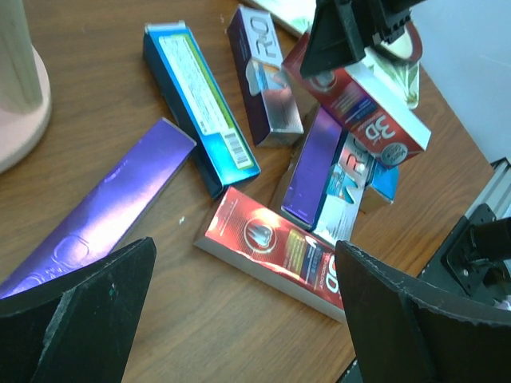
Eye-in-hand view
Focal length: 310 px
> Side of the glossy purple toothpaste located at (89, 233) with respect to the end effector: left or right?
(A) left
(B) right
(A)
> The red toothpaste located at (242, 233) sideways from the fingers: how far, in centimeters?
Left 0.8 centimeters.
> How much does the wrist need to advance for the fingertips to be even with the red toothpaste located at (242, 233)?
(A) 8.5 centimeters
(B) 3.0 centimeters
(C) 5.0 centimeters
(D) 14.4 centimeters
(A)
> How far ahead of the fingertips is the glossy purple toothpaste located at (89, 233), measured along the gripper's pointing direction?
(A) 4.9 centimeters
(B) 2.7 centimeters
(A)
